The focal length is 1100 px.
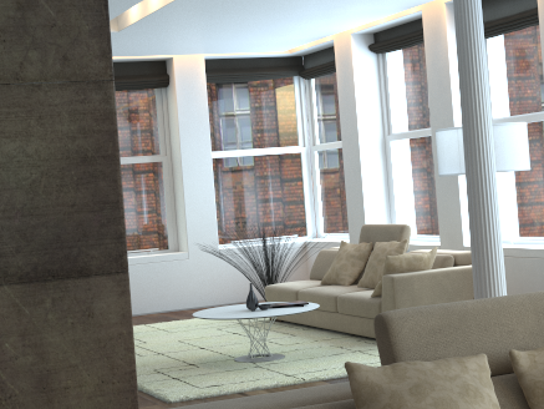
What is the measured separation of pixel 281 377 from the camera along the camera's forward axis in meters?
7.96

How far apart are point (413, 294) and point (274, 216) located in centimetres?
498

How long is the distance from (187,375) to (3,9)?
3.68 metres

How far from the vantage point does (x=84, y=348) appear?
5.64 metres

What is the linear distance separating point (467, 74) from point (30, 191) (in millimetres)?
2545

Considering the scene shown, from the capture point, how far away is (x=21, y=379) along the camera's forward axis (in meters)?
5.50

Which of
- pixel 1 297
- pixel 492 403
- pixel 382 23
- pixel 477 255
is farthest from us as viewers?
pixel 382 23

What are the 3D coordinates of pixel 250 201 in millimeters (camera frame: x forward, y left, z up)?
(13794, 269, 40)

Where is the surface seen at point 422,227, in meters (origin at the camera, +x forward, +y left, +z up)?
(11.92, -1.60, -0.24)

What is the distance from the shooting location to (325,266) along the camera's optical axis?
445 inches

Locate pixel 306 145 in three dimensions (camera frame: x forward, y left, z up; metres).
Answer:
(14.13, -0.44, 0.76)

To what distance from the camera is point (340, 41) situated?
12.5 m

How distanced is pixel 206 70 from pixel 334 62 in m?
1.58

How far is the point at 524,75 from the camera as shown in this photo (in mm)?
10235

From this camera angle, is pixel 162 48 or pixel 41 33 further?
pixel 162 48

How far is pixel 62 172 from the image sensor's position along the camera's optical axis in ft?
18.4

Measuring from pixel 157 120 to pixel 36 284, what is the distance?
7936 mm

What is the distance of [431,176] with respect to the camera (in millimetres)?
11684

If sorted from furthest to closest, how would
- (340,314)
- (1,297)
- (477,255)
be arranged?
(340,314), (477,255), (1,297)

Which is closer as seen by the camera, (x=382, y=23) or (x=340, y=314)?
(x=340, y=314)

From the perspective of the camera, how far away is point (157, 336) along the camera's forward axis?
421 inches

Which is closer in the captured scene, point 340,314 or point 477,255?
point 477,255

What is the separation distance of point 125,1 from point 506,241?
4.27 metres
